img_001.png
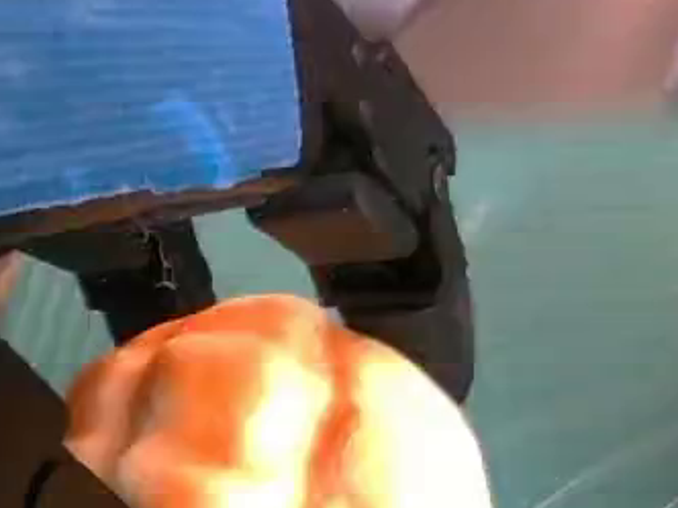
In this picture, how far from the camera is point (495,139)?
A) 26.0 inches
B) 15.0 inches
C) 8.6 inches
B
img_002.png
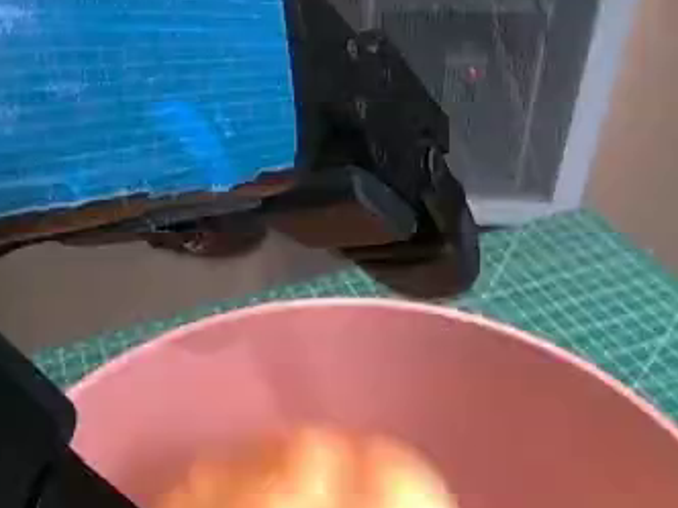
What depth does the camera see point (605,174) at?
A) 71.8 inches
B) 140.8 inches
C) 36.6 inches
A
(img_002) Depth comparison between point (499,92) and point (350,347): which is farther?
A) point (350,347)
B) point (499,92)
B
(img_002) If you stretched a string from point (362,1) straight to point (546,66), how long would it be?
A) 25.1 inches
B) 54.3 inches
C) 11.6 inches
C
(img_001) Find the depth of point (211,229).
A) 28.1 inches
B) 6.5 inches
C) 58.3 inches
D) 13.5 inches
D
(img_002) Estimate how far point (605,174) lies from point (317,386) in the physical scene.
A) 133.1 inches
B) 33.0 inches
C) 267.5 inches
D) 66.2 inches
D
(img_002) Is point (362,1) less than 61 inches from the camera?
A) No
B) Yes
B
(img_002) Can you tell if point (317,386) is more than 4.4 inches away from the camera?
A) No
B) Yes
B
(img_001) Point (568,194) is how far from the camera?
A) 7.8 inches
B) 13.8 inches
B
